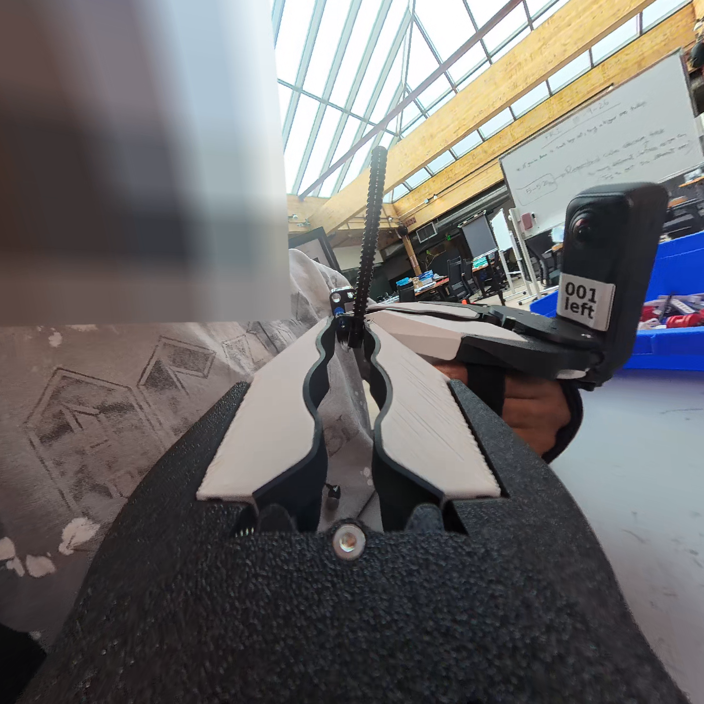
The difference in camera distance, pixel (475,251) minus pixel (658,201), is 2.178 meters.
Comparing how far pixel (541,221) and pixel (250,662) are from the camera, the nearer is pixel (250,662).
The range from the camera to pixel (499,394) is 0.164 meters.
